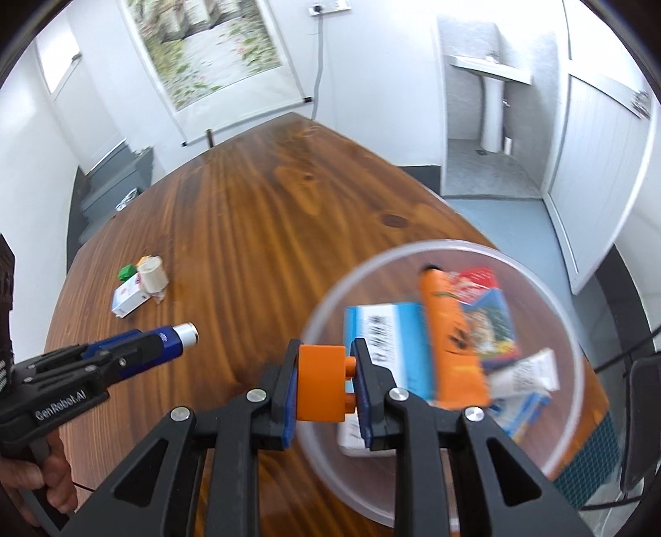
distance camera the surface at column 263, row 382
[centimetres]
Approximately 8.5 cm.
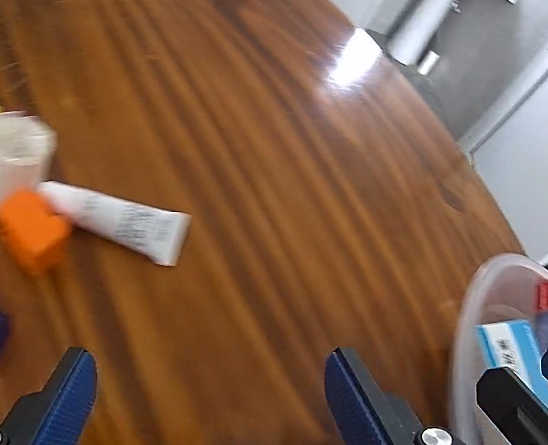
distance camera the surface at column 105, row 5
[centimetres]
Approximately 31.1 cm.
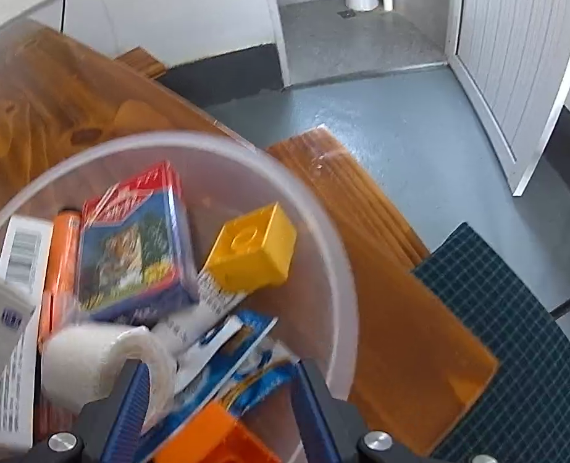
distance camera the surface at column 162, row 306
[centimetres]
Approximately 15.1 cm.
